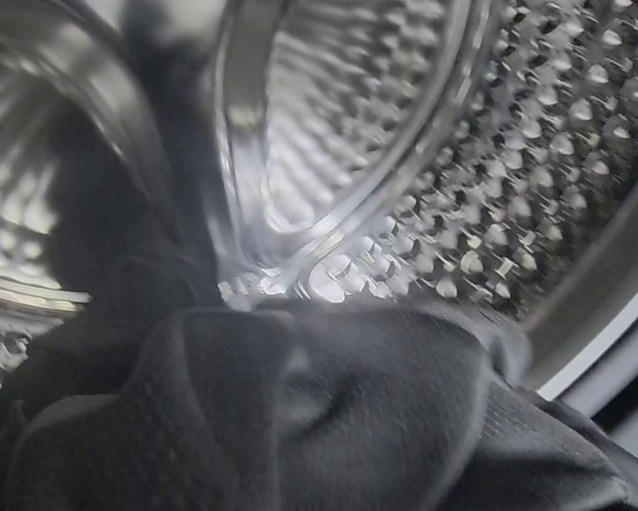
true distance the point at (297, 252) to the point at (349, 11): 20.1cm
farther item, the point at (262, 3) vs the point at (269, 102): The point at (269, 102)
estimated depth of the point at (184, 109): 20.1cm
